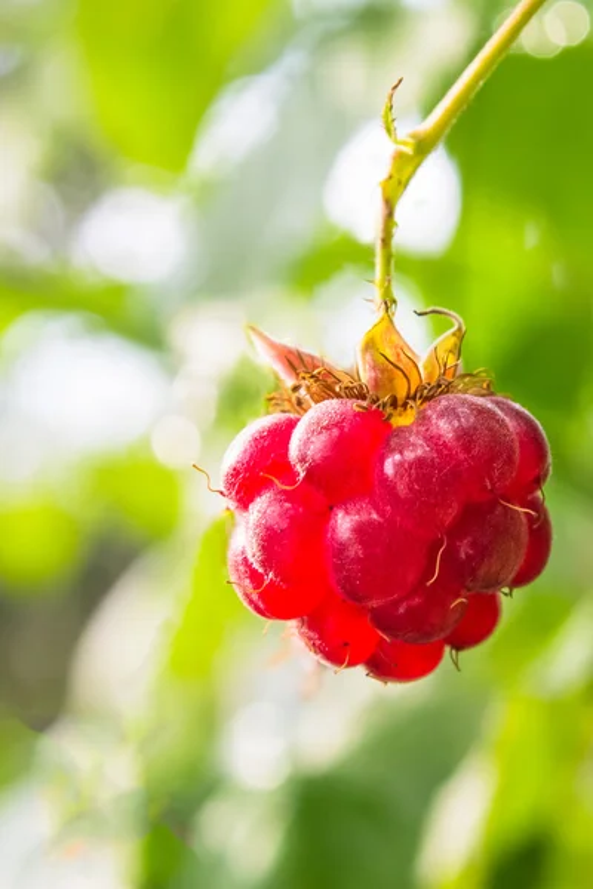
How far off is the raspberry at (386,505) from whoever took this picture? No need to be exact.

0.09 metres

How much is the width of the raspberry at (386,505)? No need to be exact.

0.02 metres

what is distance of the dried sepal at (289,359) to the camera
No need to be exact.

0.10 metres

